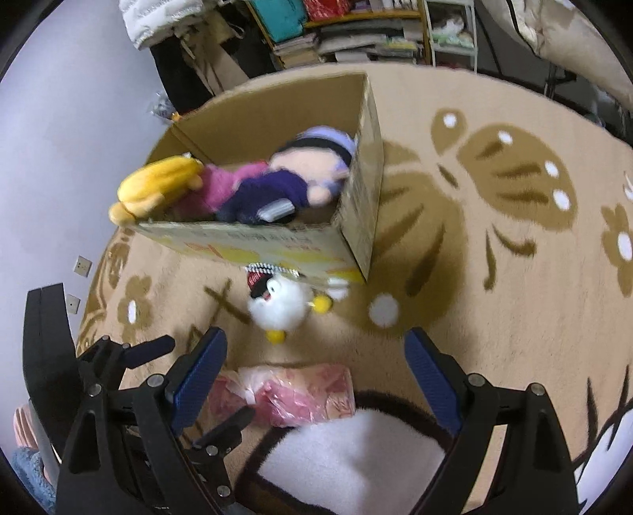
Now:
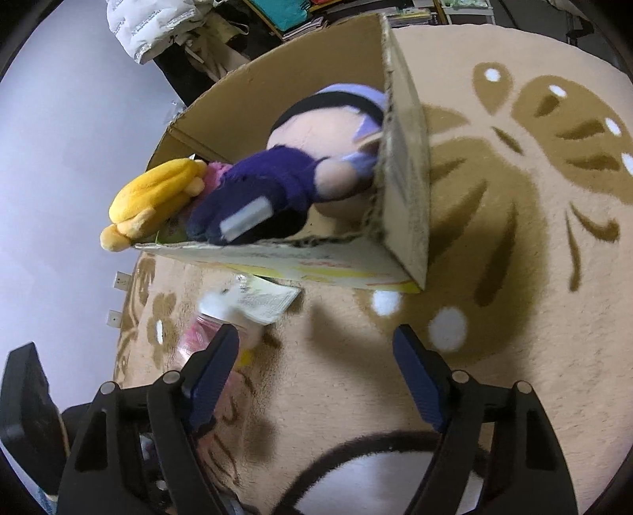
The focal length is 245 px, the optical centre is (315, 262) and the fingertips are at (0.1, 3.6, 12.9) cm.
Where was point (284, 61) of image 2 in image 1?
[282, 94]
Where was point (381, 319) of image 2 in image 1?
[333, 302]
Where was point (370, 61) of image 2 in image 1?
[350, 108]
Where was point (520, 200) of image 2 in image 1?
[448, 221]
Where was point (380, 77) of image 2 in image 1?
[354, 129]
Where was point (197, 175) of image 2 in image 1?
[197, 173]
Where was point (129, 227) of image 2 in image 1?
[138, 207]
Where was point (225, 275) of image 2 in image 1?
[202, 262]
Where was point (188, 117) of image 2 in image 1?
[190, 121]
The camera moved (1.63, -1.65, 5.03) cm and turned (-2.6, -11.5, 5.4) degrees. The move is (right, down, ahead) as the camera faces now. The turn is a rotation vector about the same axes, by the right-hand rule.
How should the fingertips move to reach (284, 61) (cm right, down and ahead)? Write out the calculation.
Match in image 1: (282, 94)
Lens distortion: too large to triangulate
Depth by eye ≈ 12.8 cm
Right of the camera ≈ -2.2 cm
Down from the camera ≈ -14.2 cm
Offset = (right, down, depth) − fingertips = (-2.2, -14.2, 12.8) − (0.1, 3.6, 12.9) = (-2.3, -17.8, -0.1) cm
Between the fingers? no
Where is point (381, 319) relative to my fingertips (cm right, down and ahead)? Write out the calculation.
Match in image 1: (333, 302)
Lens distortion: too large to triangulate
Depth by eye ≈ 15.3 cm
Right of the camera ≈ 4.3 cm
Down from the camera ≈ 3.7 cm
Offset = (right, down, depth) − fingertips = (4.3, 3.7, 15.3) − (0.1, 3.6, 12.9) = (4.2, 0.1, 2.4) cm
Between the fingers? no
